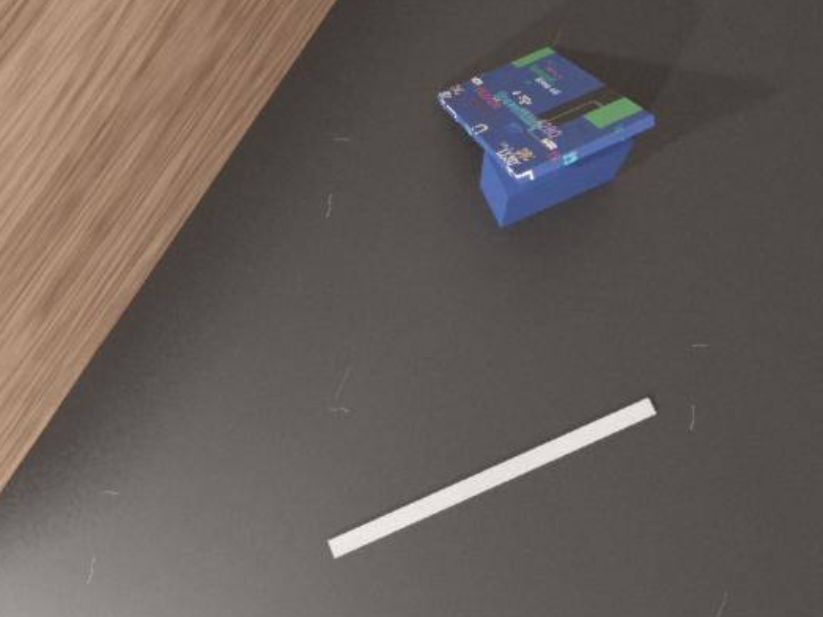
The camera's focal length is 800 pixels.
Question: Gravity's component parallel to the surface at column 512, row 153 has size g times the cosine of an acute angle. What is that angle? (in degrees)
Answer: 48

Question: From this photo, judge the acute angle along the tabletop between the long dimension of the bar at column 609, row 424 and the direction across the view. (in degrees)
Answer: 23

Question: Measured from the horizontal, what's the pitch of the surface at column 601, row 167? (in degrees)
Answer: 90

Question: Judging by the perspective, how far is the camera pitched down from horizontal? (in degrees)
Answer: 77

